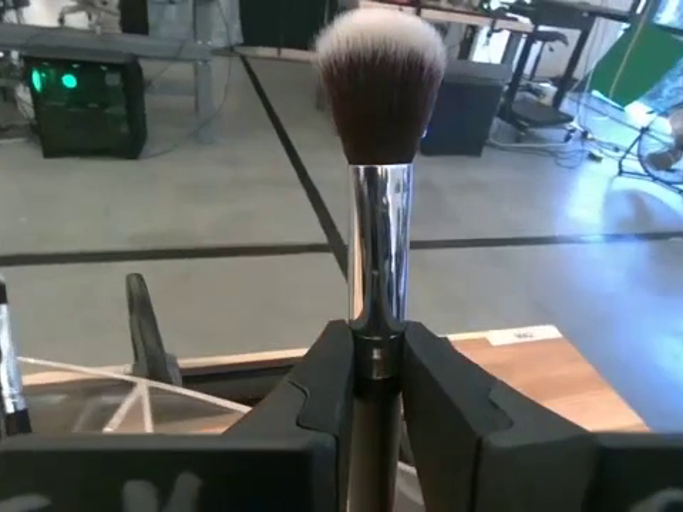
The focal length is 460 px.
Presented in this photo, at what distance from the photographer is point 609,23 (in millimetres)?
3736

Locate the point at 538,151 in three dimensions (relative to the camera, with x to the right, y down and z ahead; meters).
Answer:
(1.504, -0.799, 3.556)

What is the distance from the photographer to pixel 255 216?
83.10 inches

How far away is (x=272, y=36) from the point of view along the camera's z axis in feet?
14.842

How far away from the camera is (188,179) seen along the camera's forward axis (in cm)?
230.0

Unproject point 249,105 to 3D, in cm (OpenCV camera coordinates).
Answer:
(-67.6, -110.3, 338.1)

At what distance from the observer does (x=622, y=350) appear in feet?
5.696

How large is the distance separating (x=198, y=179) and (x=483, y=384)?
239.8 cm

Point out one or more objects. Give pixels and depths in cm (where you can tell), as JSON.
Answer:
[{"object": "silver-handled fluffy brush", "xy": [382, 157], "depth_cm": 8.9}, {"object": "clear plastic container", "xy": [88, 406]}]

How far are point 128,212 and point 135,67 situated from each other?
0.823 meters

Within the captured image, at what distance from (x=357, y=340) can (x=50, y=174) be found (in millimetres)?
2498

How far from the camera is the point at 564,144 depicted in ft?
12.149

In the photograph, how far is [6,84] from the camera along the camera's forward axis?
7.858 ft

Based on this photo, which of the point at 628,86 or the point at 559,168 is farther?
the point at 628,86

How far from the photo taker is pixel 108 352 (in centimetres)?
133.5

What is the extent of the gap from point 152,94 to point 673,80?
13.136 feet

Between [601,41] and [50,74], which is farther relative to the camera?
[601,41]

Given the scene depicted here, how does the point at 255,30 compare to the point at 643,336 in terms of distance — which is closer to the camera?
the point at 643,336
